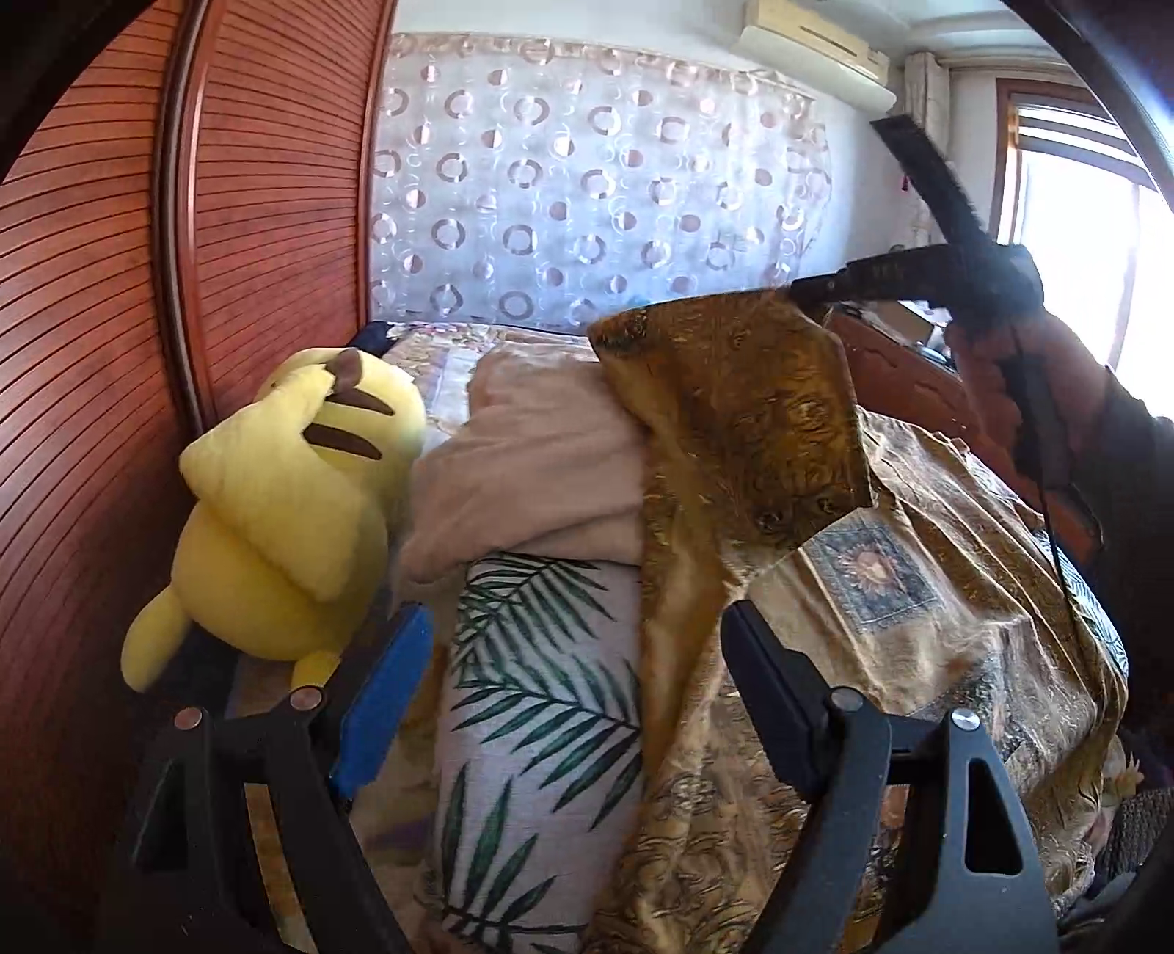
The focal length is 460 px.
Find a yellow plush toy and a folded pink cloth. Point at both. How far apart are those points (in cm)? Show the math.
Yellow plush toy: at (287, 507), depth ≈ 30.5 cm
Folded pink cloth: at (529, 470), depth ≈ 25.5 cm
Offset in the image plane ≈ 20.0 cm
Depth offset = 30.5 - 25.5 = 5.0 cm
Straight-line distance = √(offset in the image plane² + depth offset²) = √(20.0² + 5.0²) = 20.6 cm
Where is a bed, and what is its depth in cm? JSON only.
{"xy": [954, 602], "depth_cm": 23.9}
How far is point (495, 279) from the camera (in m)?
1.854
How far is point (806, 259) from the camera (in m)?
1.843
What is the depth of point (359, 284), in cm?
98.9
